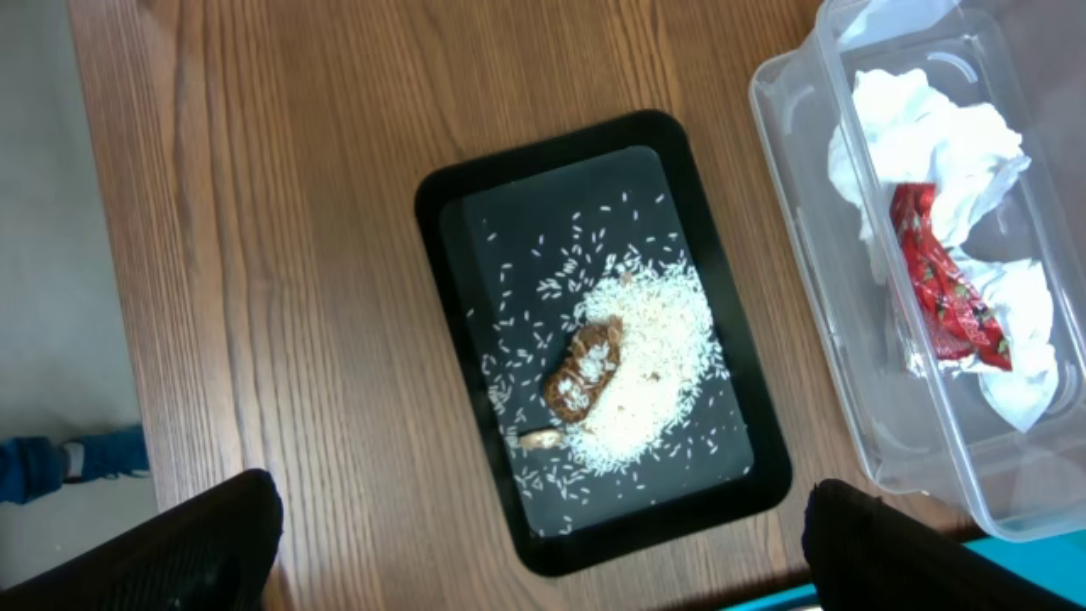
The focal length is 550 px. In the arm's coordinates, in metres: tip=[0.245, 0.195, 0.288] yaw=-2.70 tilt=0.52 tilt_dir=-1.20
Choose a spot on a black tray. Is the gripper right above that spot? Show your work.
Black tray: at (506, 197)
Spot straight below the gripper: (524, 382)
Offset right in the image: about -0.015 m
Offset up in the image: about 0.132 m
Image right, in the arm's axes = (cos(yaw), sin(yaw)) = (cos(-2.70), sin(-2.70)) = (-0.904, -0.427)
Image up, in the arm's axes = (-sin(yaw), cos(yaw)) = (0.427, -0.904)
Move = offset right * image right + offset up * image up = -0.015 * (-0.904, -0.427) + 0.132 * (0.427, -0.904) = (0.070, -0.113) m
New position = tip + move = (0.245, 0.195) + (0.070, -0.113) = (0.315, 0.082) m
Distance to move = sqrt(0.070^2 + (-0.113)^2) = 0.133 m
Lined up (within 0.02 m)? 0.133 >= 0.02, so no
